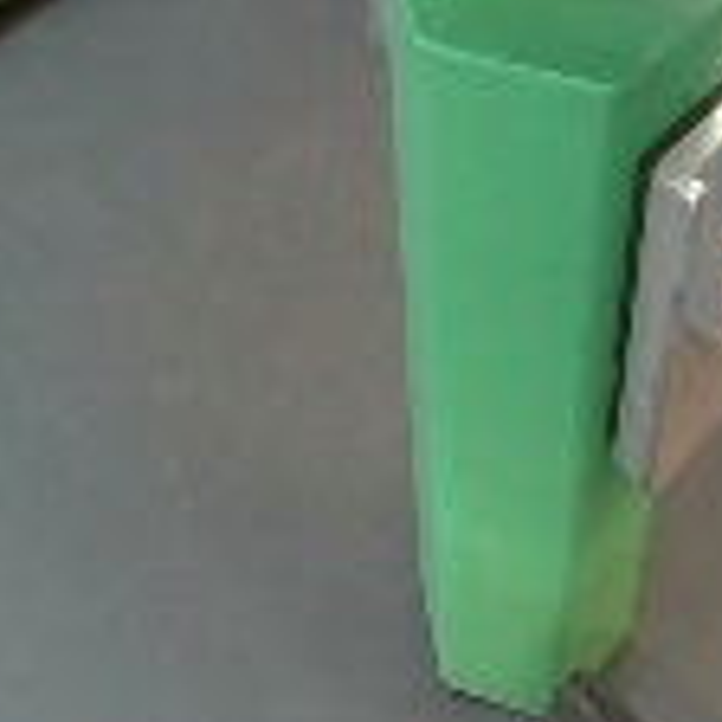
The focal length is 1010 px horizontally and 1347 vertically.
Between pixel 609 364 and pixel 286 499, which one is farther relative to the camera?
pixel 286 499

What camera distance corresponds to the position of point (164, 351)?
24.0 cm

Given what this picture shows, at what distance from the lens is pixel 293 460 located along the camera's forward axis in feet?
0.71

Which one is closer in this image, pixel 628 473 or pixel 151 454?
pixel 628 473

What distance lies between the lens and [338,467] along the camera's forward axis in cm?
21.4

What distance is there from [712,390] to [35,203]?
195mm

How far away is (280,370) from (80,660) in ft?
0.21

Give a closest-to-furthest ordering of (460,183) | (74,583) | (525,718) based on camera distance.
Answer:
(460,183), (525,718), (74,583)

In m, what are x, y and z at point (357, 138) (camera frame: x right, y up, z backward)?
(0.000, 0.043, -0.273)

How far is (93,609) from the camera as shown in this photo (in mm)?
204

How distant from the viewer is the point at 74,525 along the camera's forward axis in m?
0.22

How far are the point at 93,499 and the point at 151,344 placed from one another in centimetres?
3.4

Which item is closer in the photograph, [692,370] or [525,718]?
[692,370]

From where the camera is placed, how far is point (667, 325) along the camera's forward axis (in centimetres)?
12.4

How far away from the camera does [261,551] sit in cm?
20.5

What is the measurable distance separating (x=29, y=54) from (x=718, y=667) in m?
0.24

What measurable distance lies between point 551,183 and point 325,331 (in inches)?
4.82

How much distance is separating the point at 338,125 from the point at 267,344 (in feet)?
0.20

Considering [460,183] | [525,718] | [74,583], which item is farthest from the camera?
[74,583]

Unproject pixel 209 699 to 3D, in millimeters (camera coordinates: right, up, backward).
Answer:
(-28, -47, -188)

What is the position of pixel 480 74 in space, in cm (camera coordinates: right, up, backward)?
(1.4, 2.4, -11.5)

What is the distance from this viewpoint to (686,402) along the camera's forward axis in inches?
5.26

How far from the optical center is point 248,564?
0.20 meters
